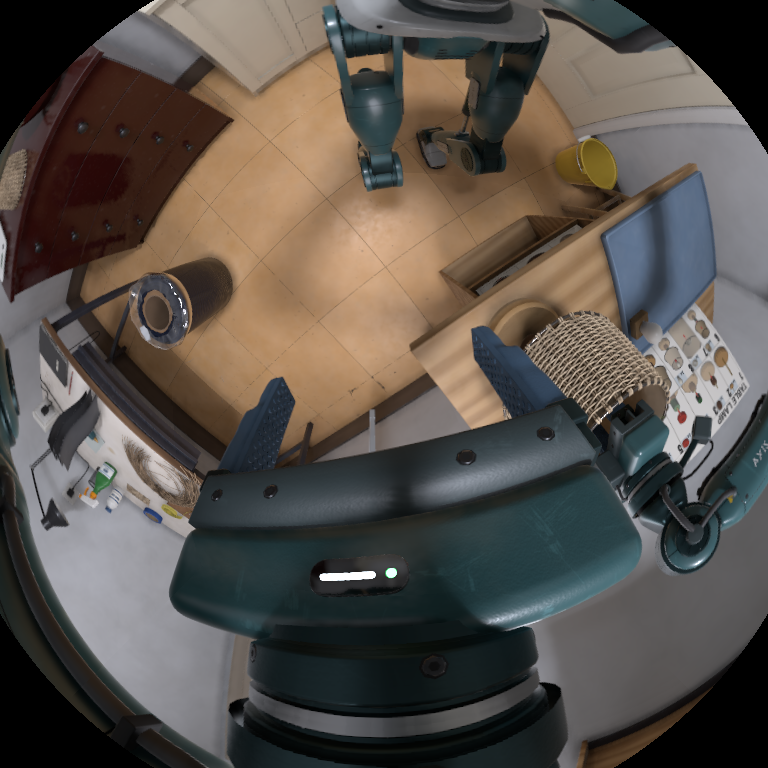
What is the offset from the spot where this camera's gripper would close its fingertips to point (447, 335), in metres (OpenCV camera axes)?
(0.108, -0.070, 0.277)

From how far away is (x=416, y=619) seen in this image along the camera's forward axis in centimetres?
3.1

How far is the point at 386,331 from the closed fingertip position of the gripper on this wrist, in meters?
1.141

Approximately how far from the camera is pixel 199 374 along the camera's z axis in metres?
1.337

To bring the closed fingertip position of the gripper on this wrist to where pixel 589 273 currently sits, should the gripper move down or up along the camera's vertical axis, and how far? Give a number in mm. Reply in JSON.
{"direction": "up", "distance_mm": 192}

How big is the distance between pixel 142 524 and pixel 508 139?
8.391ft

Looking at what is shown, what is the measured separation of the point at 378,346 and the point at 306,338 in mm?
356

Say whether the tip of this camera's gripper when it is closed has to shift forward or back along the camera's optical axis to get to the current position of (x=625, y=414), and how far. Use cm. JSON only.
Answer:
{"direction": "forward", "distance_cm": 3.5}

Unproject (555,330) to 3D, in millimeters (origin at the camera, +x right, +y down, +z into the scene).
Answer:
(188, -59, 250)

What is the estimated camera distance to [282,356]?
131.2 cm

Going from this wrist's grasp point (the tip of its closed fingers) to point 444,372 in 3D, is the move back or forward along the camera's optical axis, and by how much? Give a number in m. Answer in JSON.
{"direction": "forward", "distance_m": 0.316}

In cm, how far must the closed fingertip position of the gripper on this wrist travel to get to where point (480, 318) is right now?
32.3

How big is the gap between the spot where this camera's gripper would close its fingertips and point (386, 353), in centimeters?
118.8

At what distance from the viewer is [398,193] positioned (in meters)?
0.923

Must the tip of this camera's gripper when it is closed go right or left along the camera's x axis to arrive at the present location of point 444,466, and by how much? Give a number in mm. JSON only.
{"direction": "right", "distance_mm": 17}

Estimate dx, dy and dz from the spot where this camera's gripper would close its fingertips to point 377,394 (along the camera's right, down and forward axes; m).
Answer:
(-0.032, 0.067, 1.311)

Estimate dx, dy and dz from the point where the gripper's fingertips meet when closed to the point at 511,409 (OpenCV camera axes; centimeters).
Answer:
(5.8, 2.1, -4.7)

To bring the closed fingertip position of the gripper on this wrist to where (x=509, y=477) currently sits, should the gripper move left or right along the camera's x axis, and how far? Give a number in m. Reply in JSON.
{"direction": "right", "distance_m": 0.030}

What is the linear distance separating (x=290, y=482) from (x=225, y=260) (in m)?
1.337

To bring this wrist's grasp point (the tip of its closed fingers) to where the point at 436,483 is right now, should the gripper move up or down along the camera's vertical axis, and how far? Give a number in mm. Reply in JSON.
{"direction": "down", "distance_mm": 31}
